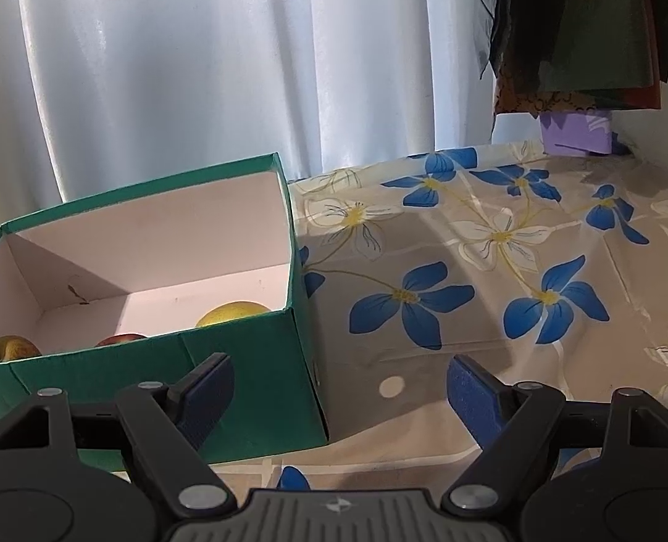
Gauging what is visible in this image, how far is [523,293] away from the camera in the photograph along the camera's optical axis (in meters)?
0.345

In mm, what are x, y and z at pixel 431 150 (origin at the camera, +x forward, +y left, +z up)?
(594, -131, 162)

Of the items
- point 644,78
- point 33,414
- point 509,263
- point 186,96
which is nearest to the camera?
point 33,414

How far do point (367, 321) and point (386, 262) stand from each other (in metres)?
0.076

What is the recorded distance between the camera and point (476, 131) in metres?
0.599

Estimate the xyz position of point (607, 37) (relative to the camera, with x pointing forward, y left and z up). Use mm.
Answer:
(271, -208, 175)

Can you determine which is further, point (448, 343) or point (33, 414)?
point (448, 343)

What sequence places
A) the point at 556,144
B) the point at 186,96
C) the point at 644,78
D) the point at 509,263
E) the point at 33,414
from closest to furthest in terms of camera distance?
the point at 33,414 → the point at 644,78 → the point at 509,263 → the point at 556,144 → the point at 186,96

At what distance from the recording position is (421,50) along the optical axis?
506 millimetres

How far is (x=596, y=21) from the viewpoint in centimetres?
27.2

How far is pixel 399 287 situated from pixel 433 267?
38mm

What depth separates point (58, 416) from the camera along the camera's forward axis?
0.073m

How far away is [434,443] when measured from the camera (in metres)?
0.253

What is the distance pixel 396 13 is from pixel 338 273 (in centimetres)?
31.7

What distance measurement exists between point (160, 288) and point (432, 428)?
0.285m

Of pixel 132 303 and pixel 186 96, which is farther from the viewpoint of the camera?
pixel 186 96

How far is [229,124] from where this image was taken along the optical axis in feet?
1.750

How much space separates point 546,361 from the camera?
10.89 inches

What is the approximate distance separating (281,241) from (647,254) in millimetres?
342

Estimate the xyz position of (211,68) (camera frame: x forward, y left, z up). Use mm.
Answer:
(487, 144, 235)

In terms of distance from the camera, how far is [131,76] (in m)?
0.459

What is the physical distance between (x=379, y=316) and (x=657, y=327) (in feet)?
0.723
